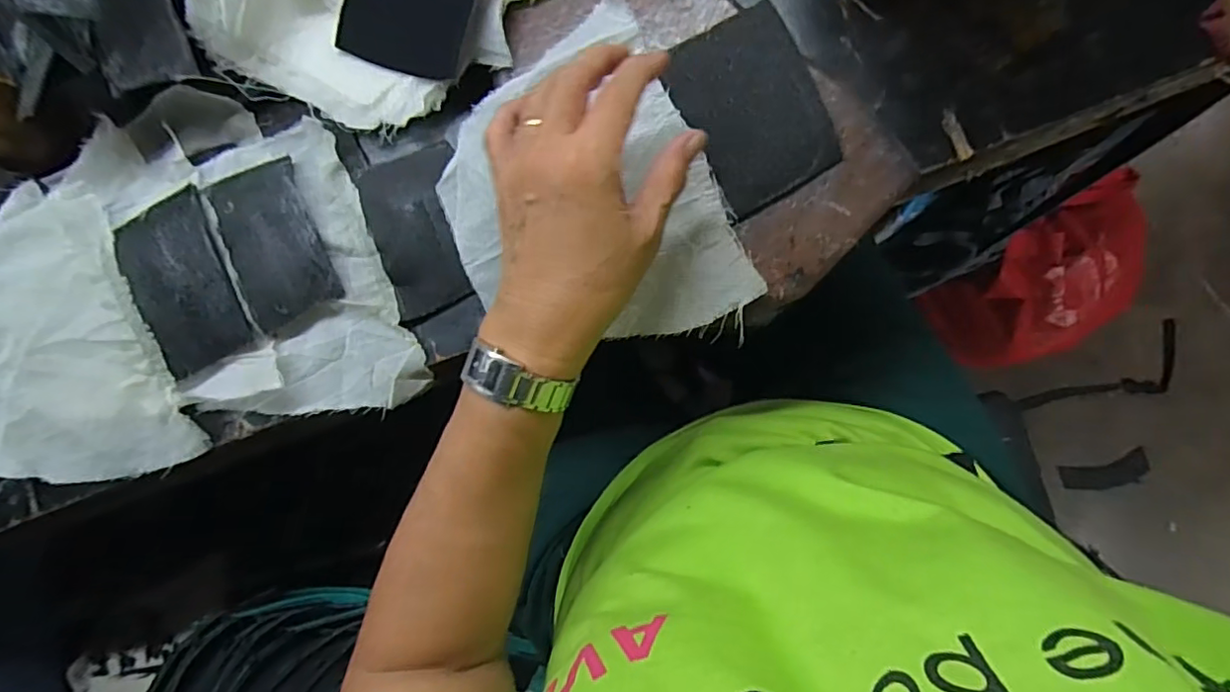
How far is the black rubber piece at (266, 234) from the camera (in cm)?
38.2
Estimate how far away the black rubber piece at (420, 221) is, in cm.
38.3
